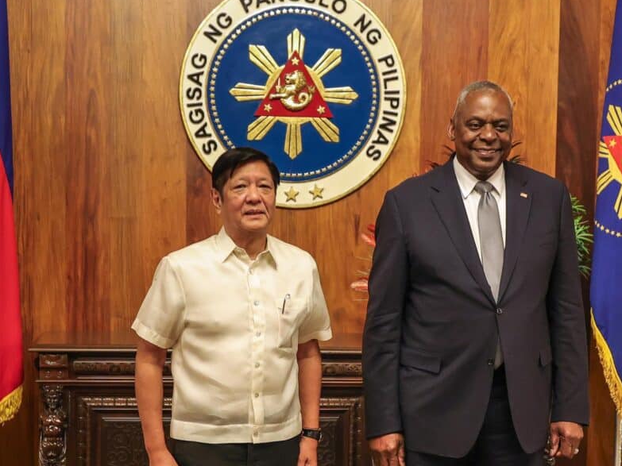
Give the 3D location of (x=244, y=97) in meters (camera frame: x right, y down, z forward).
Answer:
(-0.27, -0.55, 3.84)

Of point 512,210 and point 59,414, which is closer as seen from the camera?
point 512,210

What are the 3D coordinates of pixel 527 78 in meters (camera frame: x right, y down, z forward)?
(0.89, -0.63, 3.86)

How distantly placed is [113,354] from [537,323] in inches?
68.7

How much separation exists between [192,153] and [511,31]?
4.60 ft

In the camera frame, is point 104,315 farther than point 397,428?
Yes

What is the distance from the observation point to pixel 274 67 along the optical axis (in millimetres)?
3837

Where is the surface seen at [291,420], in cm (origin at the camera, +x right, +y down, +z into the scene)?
(-5, 46, 230)

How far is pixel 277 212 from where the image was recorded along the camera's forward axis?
3.88 metres

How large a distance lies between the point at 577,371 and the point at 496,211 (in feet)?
1.42

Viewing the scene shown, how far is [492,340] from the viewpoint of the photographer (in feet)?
7.18

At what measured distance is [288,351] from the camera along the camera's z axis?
89.8 inches

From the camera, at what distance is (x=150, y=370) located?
226 cm

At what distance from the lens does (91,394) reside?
3.43m

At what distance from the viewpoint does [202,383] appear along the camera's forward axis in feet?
7.30

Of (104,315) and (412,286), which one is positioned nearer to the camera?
(412,286)

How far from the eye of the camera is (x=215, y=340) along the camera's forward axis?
2220 millimetres

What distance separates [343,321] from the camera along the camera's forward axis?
3.92 m

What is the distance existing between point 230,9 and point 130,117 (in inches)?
23.4

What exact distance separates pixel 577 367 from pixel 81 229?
226 centimetres

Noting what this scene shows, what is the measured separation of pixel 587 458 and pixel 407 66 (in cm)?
183
